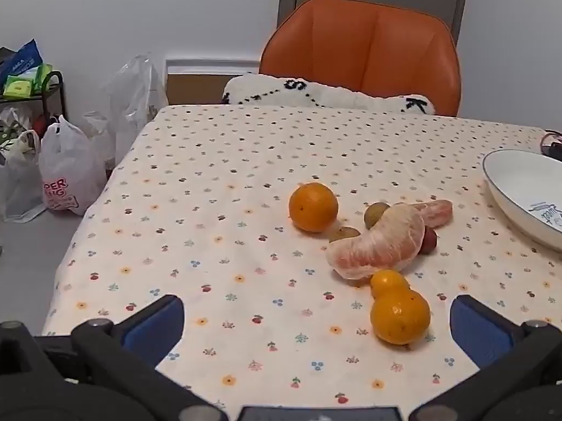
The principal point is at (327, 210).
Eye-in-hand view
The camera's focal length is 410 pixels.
> With the camera at the origin and axes x right, y up, z forward, what are the coordinates of the peeled pomelo wedge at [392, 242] in cm?
(5.6, -3.1, 30.6)
